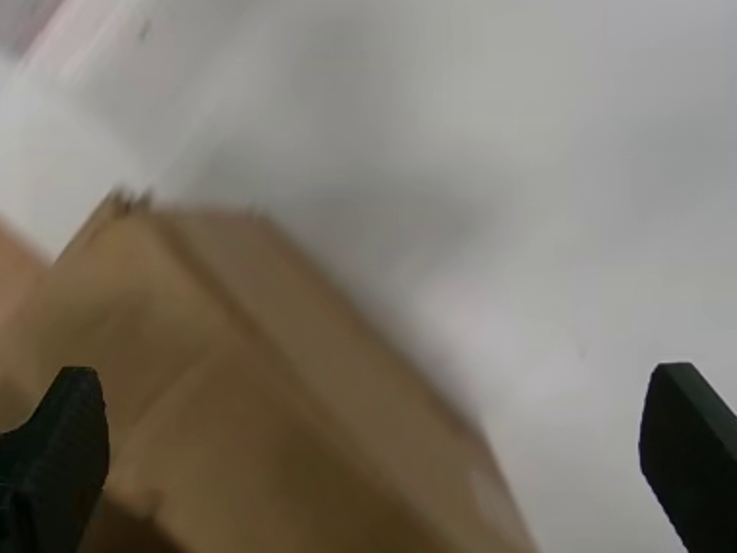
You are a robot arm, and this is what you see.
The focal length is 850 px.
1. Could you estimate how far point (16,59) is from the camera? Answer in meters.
0.425
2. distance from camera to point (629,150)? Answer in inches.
17.6
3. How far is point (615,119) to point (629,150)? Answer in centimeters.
1.7
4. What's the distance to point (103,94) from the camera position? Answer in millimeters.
428
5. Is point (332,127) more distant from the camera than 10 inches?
Yes
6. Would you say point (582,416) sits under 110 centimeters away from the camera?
Yes
